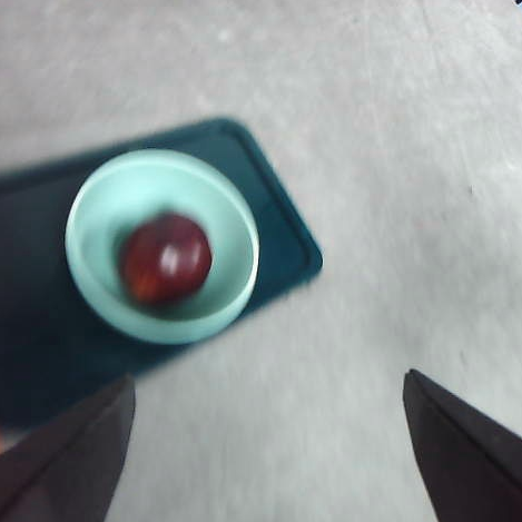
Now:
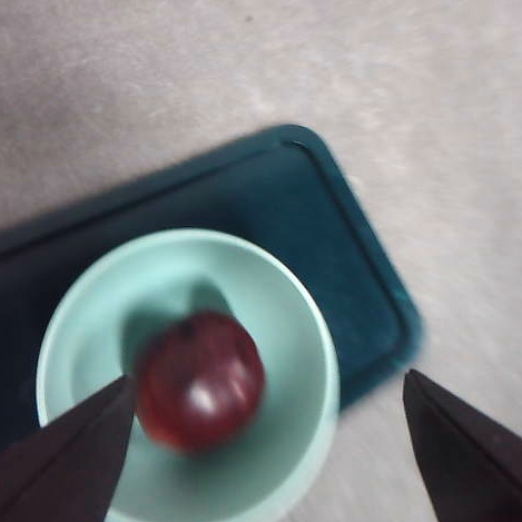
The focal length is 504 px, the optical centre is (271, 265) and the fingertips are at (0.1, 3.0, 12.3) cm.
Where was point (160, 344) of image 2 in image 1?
[142, 230]
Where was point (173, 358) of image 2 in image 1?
[152, 233]
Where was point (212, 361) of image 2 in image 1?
[178, 236]
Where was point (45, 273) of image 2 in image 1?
[56, 194]
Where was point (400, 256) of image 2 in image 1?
[304, 210]
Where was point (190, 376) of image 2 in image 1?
[166, 241]
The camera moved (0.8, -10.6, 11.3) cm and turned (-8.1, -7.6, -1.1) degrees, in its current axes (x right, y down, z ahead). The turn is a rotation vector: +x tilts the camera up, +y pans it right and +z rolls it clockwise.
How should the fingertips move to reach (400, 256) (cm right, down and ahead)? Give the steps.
In image 1: (304, 210)
Lens distortion: small
Corrected for the turn = (304, 210) rotated by (8.1, 7.6, 1.1) degrees = (376, 136)
Parallax in y = 136 − 256 = -120 px
Pixels from centre = 136 − 265 = -129 px
Depth = (focal length × move down − pixels from centre × move ahead) / parallax = (504 × (-10.6) − (-129) × 11.3) / (-120) = (-5342.4 − (-1457.7)) / (-120) = -3884.7 / (-120) = 32.4 cm
Right of the camera = (x − centre x) × depth / focal length = (400 − 271) × 32.4 / 504 = 8.3 cm
Down from the camera = (y − centre y) × depth / focal length = (256 − 265) × 32.4 / 504 = -0.6 cm
Offset = (right, down, depth) − fingertips = (8.3, -0.6, 32.4) − (0.1, 3.0, 12.3) = (8.2, -3.6, 20.1) cm
Would the fingertips close on that exact spot? no
